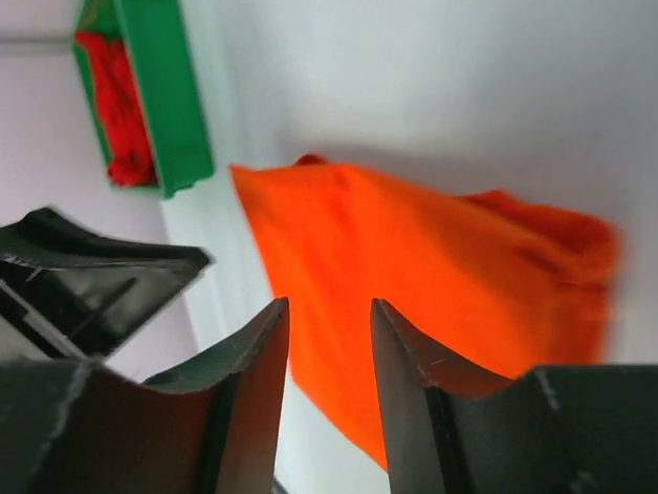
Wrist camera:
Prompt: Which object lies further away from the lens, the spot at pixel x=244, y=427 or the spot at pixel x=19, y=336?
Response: The spot at pixel x=19, y=336, by depth.

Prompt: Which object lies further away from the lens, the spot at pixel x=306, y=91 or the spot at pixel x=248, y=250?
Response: The spot at pixel x=248, y=250, by depth.

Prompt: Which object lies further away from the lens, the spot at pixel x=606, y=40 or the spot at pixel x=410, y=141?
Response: The spot at pixel x=410, y=141, by depth.

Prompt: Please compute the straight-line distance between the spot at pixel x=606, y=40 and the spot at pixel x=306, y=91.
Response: 198 mm or so.

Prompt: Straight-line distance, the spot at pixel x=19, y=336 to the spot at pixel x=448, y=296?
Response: Just about 256 mm.

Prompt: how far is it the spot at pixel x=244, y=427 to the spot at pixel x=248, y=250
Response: Just about 375 mm.

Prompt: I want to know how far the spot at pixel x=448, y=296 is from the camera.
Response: Around 229 mm.

